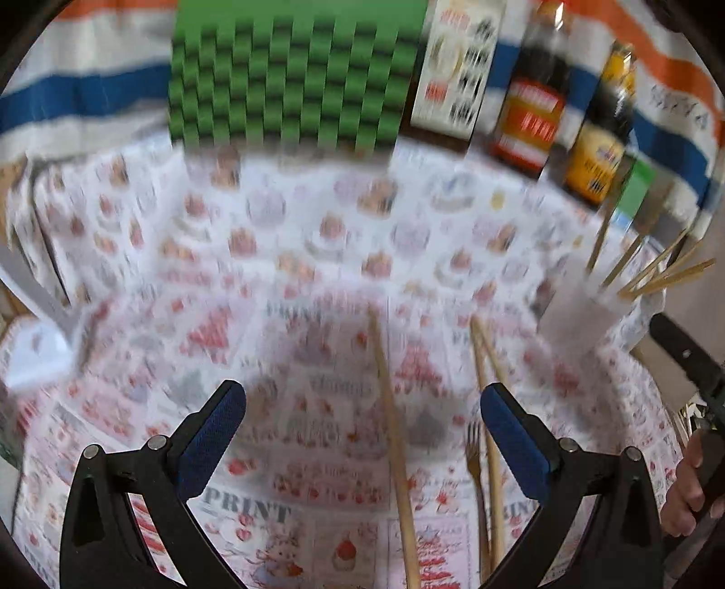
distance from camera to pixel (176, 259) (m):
0.25
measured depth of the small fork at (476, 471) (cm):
16
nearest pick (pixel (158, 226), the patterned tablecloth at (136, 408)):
patterned tablecloth at (136, 408)
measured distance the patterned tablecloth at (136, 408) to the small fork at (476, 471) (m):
0.25
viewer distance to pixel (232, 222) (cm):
23
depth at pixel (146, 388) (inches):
6
